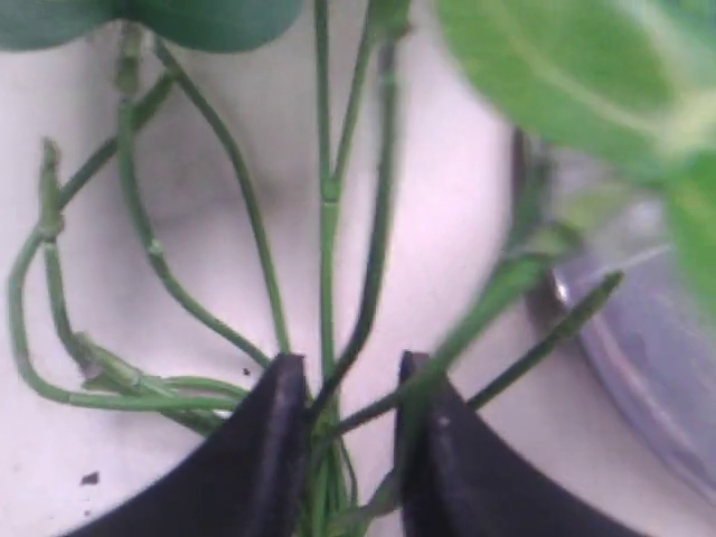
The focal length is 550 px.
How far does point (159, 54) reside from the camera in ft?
0.496

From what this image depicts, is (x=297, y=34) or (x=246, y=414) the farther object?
(x=297, y=34)

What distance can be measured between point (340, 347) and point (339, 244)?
30 mm

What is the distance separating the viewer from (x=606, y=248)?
0.160 m

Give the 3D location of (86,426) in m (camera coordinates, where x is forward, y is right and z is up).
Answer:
(0.146, -0.071, -0.047)

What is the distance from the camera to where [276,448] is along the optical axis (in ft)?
0.306

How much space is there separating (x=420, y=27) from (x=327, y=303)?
0.271 ft

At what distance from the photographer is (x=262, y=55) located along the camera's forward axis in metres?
0.152

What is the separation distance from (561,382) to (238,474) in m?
0.121

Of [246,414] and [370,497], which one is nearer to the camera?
[246,414]

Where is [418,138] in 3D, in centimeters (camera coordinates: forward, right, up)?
(15.7, 1.8, 3.1)

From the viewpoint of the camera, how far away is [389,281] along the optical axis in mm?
158

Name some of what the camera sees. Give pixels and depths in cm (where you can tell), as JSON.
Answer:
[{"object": "broad green leaf", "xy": [582, 78]}, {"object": "green stems", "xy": [327, 224], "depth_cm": 15.8}]

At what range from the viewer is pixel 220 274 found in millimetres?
152

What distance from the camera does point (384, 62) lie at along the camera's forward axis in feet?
0.513

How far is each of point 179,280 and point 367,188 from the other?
0.058 metres

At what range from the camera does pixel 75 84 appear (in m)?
0.150

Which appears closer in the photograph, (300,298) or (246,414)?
(246,414)
